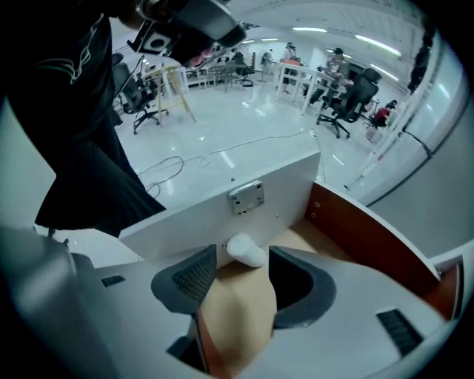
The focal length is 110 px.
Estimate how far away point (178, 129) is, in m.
1.139
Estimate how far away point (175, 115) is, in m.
1.340
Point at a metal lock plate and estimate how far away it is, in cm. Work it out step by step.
Location: (247, 198)
Edges: (230, 205), (263, 190)
Size in the image = √((263 - 230)² + (205 - 190)²) = 36 px
Real size ≈ 4.4 cm
Distance = focal length · real size / size in the image = 110 · 4.4 / 36 = 13.4 cm
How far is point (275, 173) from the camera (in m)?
0.141
